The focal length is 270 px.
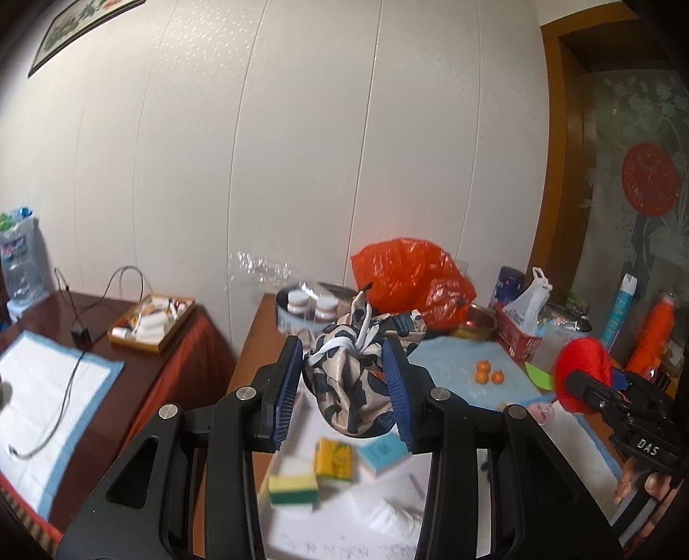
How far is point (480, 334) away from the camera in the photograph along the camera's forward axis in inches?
26.28

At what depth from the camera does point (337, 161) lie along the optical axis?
2.432 ft

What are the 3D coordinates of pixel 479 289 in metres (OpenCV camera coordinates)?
(0.545, 0.031, 0.949)

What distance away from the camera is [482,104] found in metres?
0.689

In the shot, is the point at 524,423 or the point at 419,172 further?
the point at 419,172

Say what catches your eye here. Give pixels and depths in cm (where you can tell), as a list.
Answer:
- white tray (344, 524)
- yellow packet (333, 458): 31.1 cm
- orange plastic bag (409, 276): 64.1 cm
- side table (107, 406)
- red basket (516, 339): 62.8 cm
- jar tin (310, 308): 64.9 cm

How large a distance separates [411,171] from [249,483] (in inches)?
33.90

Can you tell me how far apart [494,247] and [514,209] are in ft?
0.575

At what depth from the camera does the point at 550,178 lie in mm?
768

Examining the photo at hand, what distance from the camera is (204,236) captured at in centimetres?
77.9

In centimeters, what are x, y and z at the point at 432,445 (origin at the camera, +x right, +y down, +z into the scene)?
(2.5, 4.6, 6.1)

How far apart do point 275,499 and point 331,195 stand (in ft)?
2.484

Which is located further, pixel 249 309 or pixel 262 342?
pixel 249 309

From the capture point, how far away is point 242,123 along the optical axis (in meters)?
0.664

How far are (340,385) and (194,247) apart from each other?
856 mm

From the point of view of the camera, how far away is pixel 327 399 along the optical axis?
10.7 centimetres

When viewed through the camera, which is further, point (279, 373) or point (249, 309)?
point (249, 309)

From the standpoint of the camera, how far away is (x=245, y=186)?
0.739 m
